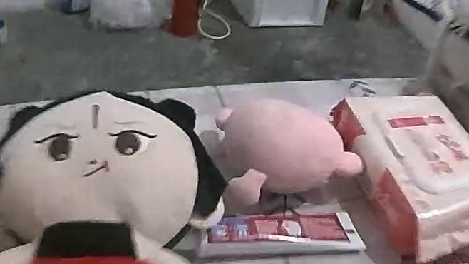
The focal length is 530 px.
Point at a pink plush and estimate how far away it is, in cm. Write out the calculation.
Position in the image: (287, 151)
Edges: (227, 159), (337, 132)
Size in the image = sqrt((337 - 227)^2 + (159 - 132)^2) = 113 px
True size: about 9.7 cm
Distance from the camera = focal length * true size / size in the image = 530 * 9.7 / 113 = 45.5 cm
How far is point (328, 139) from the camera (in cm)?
44.6
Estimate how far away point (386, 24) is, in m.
1.903
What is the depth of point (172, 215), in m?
0.329
